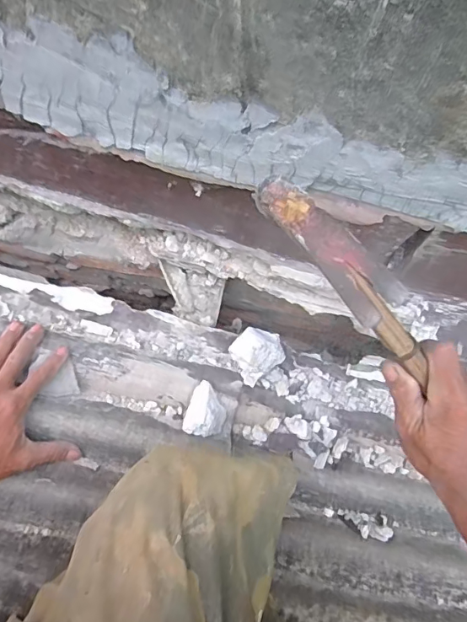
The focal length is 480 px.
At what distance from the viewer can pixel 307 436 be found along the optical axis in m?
0.600

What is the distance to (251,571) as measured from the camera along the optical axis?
0.443 meters

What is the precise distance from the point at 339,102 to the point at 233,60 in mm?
87

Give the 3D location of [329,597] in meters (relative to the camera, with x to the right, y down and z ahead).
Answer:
(0.112, 0.335, 0.562)

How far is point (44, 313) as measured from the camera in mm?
577

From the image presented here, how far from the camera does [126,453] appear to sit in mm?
548

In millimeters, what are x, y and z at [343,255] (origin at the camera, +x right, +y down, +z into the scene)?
(57, -29, 252)

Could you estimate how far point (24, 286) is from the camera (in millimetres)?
571

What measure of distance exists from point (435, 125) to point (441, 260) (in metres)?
0.212

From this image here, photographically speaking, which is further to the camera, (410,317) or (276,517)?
(410,317)

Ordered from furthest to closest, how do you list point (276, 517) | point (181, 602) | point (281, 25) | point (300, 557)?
point (300, 557), point (276, 517), point (181, 602), point (281, 25)

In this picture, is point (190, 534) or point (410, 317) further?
point (410, 317)

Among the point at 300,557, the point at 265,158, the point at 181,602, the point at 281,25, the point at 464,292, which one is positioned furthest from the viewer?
the point at 464,292

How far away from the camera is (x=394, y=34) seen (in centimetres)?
31.7

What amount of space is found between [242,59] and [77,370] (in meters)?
0.376

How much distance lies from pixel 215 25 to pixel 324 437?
1.535 ft

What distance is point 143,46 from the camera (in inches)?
14.32

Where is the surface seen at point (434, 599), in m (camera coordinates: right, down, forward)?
(0.249, 0.358, 0.597)

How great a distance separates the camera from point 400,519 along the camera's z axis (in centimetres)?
62.1

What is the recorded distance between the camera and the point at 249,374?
60.3cm

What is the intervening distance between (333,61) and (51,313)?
16.38 inches

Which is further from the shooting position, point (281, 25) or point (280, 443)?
point (280, 443)

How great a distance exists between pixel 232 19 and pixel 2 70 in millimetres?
205
